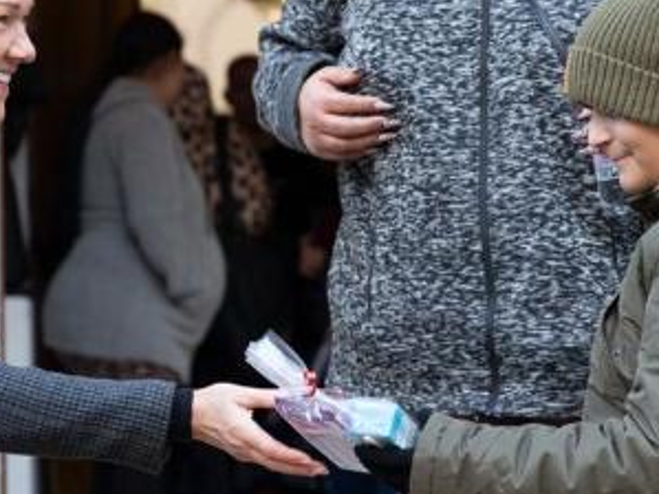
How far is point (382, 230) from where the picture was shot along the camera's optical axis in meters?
4.03

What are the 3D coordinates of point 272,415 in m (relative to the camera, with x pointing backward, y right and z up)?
(-3.91, -0.08, -0.23)

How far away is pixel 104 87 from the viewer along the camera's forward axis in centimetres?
867

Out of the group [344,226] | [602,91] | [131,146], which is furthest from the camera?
[131,146]

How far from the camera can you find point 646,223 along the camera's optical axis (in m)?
3.94

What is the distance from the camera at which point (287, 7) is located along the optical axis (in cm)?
430

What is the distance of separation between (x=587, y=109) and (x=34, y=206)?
5.56 meters

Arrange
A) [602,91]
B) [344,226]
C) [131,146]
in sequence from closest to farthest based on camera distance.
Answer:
[602,91], [344,226], [131,146]

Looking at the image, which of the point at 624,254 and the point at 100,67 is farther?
the point at 100,67

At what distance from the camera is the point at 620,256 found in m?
3.93

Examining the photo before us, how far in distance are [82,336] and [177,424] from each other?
4695mm

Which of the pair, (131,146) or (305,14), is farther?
(131,146)

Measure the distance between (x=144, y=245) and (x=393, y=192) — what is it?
435 cm

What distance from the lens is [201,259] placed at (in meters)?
8.42

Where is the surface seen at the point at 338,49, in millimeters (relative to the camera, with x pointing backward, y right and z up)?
(-4243, 13, 295)

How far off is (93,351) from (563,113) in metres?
4.57

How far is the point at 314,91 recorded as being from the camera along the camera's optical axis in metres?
4.03

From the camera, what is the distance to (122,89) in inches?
334

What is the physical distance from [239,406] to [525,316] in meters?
0.46

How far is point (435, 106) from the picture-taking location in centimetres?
397

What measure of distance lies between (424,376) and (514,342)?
147mm

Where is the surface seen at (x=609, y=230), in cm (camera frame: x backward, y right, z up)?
(-392, 39, 2)
